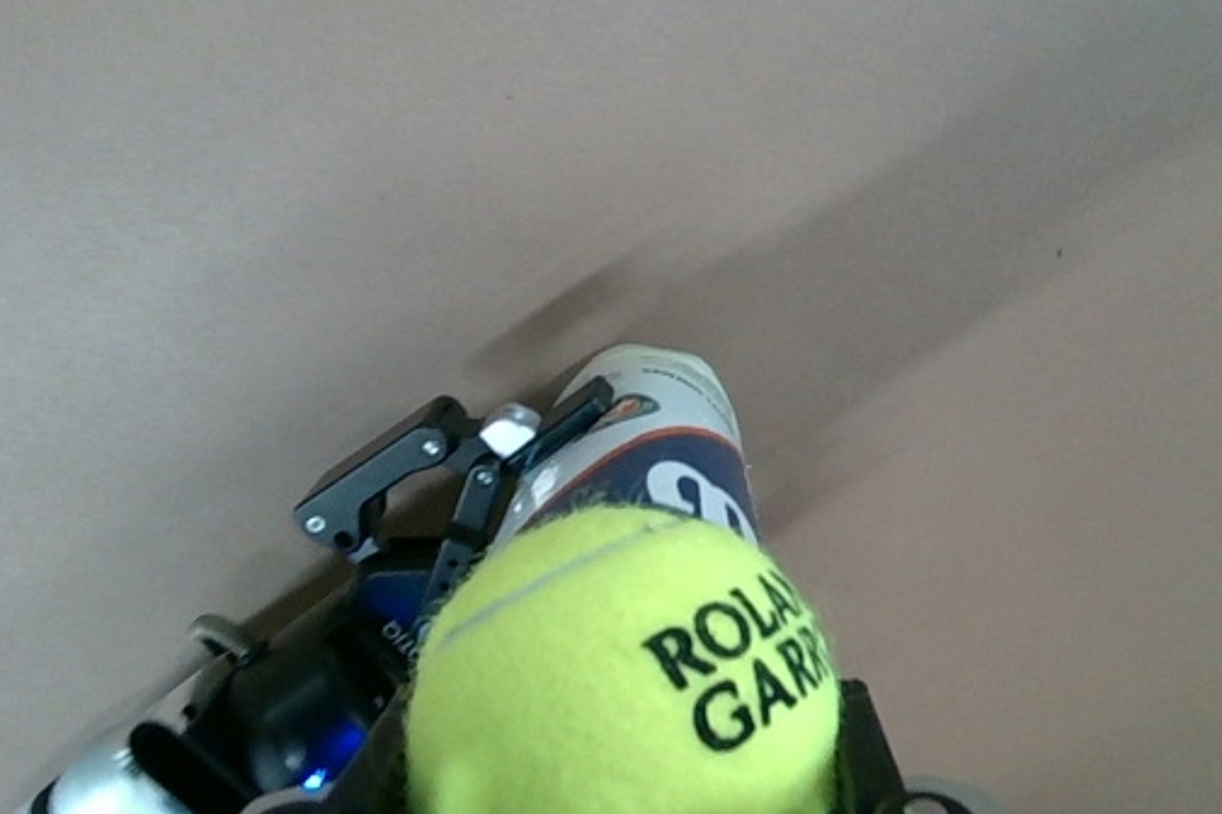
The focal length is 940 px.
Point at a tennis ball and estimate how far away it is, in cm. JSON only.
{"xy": [626, 701], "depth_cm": 11.7}
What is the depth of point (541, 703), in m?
0.118
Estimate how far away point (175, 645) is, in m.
0.425
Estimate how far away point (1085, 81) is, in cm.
36.1
